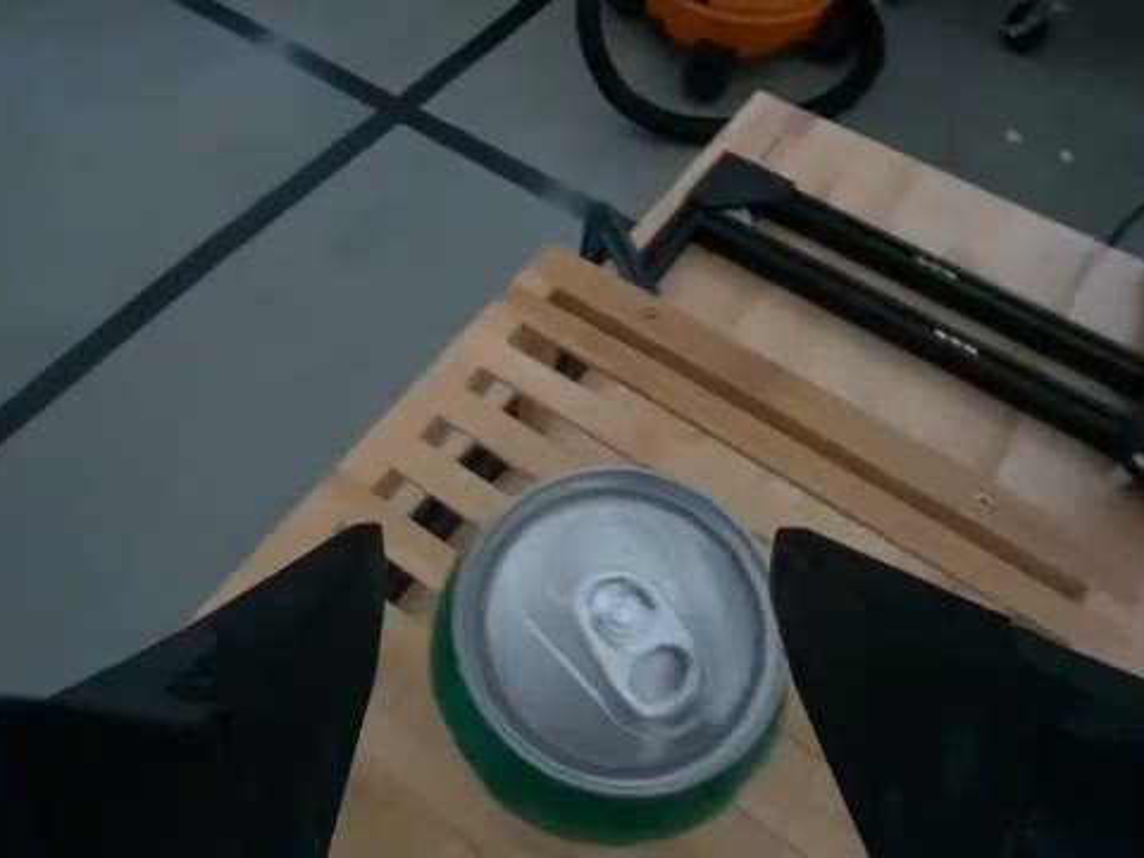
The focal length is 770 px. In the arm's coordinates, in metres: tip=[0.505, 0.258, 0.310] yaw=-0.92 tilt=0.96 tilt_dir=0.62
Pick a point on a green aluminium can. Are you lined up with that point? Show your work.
Green aluminium can: pixel (608, 666)
Going straight down, the gripper lands at: (586, 622)
Error right in the image: about 0.003 m
Error up in the image: about -0.007 m
Image right, in the arm's axes = (cos(yaw), sin(yaw)) = (cos(-0.92), sin(-0.92)) = (0.606, -0.796)
Image up, in the arm's axes = (-sin(yaw), cos(yaw)) = (0.796, 0.606)
Move = error right * image right + error up * image up = 0.003 * (0.606, -0.796) + (-0.007) * (0.796, 0.606) = (-0.004, -0.007) m
New position = tip + move = (0.505, 0.258) + (-0.004, -0.007) = (0.501, 0.251) m
Distance to move = sqrt((-0.004)^2 + (-0.007)^2) = 0.008 m
Lined up (within 0.02 m)? 0.008 < 0.02, so yes
